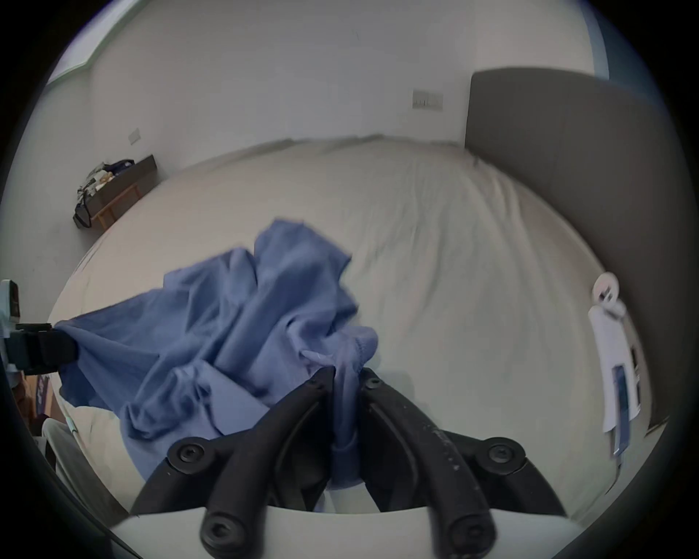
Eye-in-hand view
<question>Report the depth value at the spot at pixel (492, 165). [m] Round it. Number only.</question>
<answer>0.71</answer>
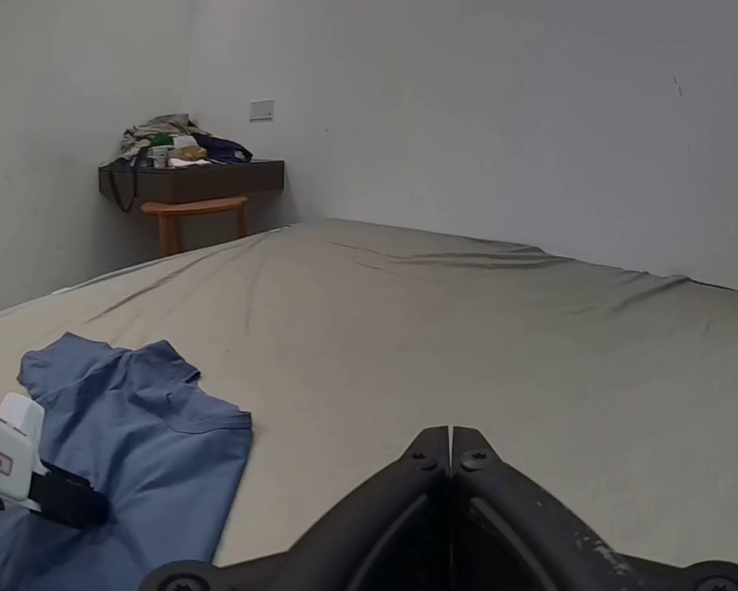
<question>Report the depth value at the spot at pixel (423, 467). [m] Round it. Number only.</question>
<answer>0.09</answer>
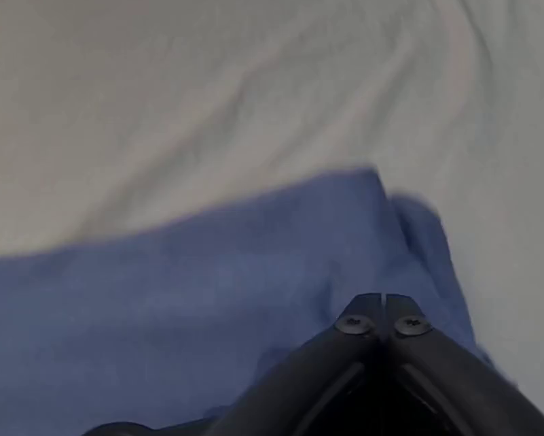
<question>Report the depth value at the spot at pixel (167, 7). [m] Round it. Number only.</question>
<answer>0.38</answer>
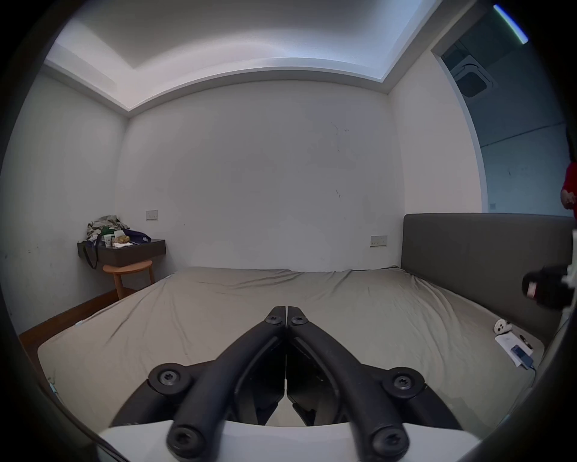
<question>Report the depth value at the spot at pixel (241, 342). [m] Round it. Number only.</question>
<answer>0.07</answer>
